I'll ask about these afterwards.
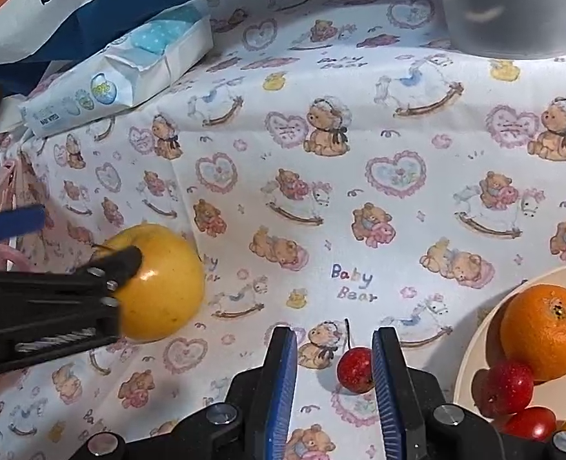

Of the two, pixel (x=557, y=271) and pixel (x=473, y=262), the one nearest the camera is pixel (x=557, y=271).
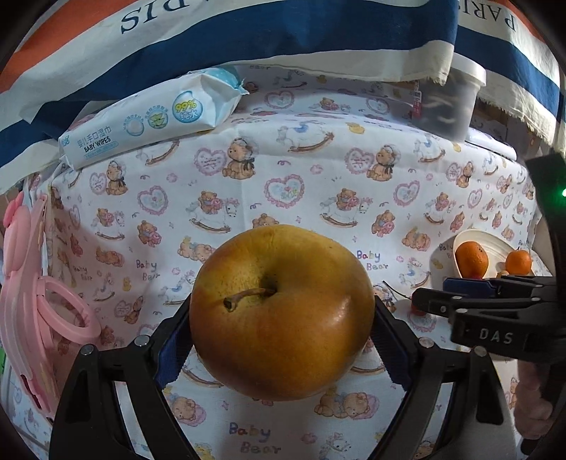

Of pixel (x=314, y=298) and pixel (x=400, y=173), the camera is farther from pixel (x=400, y=173).
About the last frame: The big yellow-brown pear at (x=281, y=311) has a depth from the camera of 7.2 cm.
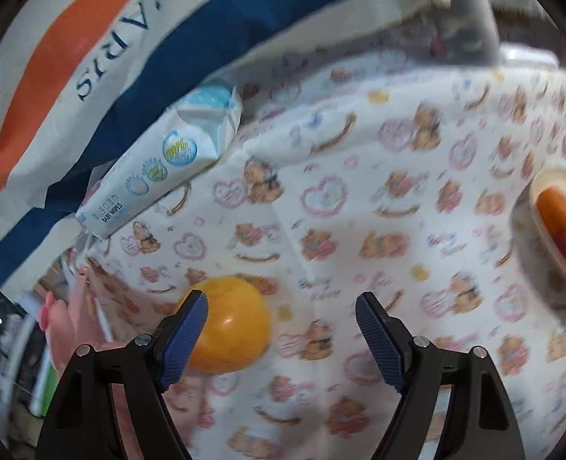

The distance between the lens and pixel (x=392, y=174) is 15.7 cm.
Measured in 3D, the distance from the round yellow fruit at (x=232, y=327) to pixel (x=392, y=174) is 16.4 cm.
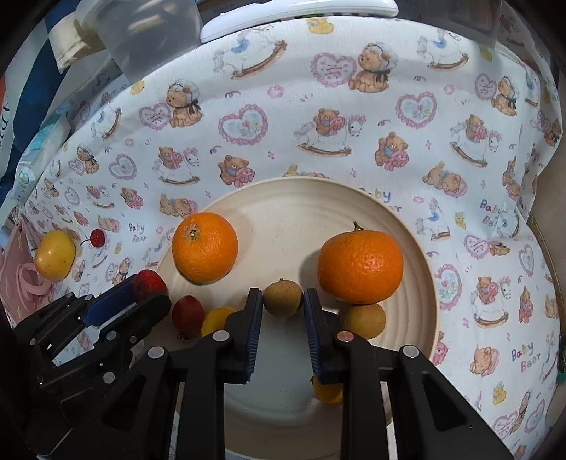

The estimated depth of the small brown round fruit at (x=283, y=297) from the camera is 11.9 cm.
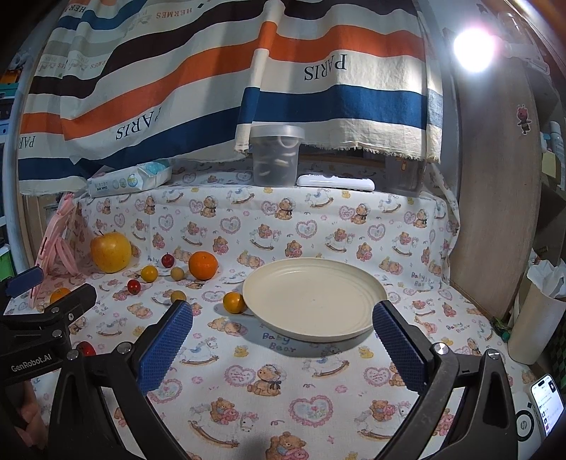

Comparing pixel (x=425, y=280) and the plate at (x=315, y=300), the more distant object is pixel (x=425, y=280).
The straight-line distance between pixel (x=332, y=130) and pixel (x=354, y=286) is 26.7 cm.
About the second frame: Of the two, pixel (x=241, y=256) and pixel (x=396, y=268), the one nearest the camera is pixel (x=241, y=256).
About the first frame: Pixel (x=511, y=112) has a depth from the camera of 17.3 cm.
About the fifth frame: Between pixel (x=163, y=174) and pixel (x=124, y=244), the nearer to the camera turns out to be pixel (x=124, y=244).
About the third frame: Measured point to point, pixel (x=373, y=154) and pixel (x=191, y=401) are 28.4 cm apart.
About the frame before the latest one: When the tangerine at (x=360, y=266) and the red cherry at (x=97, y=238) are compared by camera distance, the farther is the red cherry.
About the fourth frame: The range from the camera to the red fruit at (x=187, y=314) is 12.9 cm.
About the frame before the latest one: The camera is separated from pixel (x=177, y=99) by 11.7 cm.
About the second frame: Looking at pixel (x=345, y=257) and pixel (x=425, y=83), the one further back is pixel (x=425, y=83).
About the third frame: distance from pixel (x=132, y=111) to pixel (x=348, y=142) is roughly 18.8 cm
